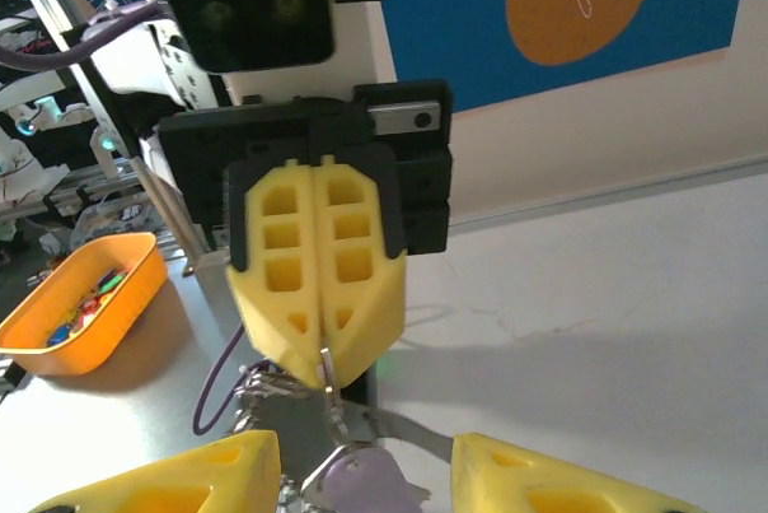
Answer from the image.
### Does the pale lilac key lie closer than 0.097 metres to the tips of the claw? (Y/N)
Y

